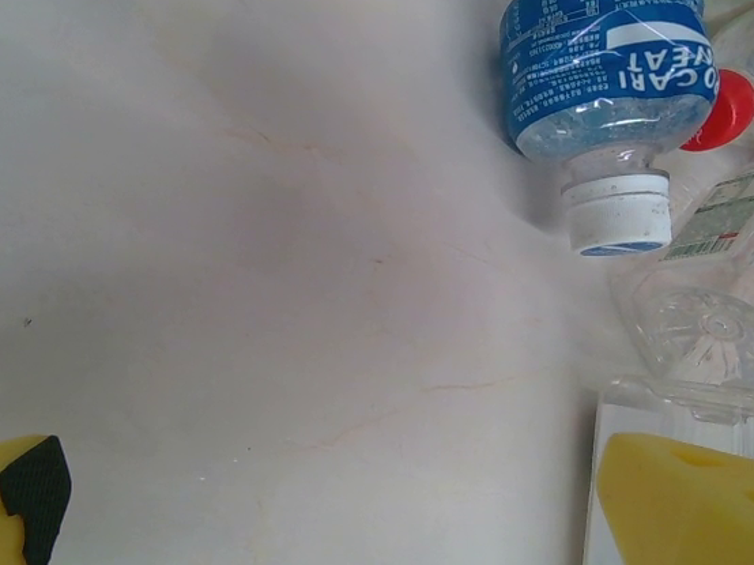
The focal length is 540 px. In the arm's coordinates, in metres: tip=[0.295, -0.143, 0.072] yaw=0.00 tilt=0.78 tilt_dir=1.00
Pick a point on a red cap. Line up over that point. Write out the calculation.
Red cap: at (731, 116)
Where the gripper would land: (232, 429)
Offset right in the image ≈ 0.175 m
Offset up in the image ≈ 0.106 m
Image right, in the arm's axes = (cos(yaw), sin(yaw)) = (cos(0.00), sin(0.00)) = (1.000, 0.000)
Image up, in the arm's axes = (-sin(yaw), cos(yaw)) = (0.000, 1.000)
Move = offset right × image right + offset up × image up = 0.175 × (1.000, 0.000) + 0.106 × (0.000, 1.000) = (0.175, 0.106) m
Goal = tip + move = (0.295, -0.143) + (0.175, 0.106) = (0.470, -0.037) m
Length of the move = √(0.175² + 0.106²) = 0.205 m
Already lined up (within 0.02 m)? 0.205 ≥ 0.02, so no
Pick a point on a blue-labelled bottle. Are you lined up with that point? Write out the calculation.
Blue-labelled bottle: at (610, 72)
Where the gripper would land: (232, 429)
Offset right in the image ≈ 0.103 m
Offset up in the image ≈ 0.104 m
Image right, in the arm's axes = (cos(yaw), sin(yaw)) = (cos(0.00), sin(0.00)) = (1.000, 0.000)
Image up, in the arm's axes = (-sin(yaw), cos(yaw)) = (0.000, 1.000)
Move = offset right × image right + offset up × image up = 0.103 × (1.000, 0.000) + 0.104 × (0.000, 1.000) = (0.103, 0.104) m
Goal = tip + move = (0.295, -0.143) + (0.103, 0.104) = (0.398, -0.039) m
Length of the move = √(0.103² + 0.104²) = 0.146 m
Lined up (within 0.02 m)? 0.146 ≥ 0.02, so no
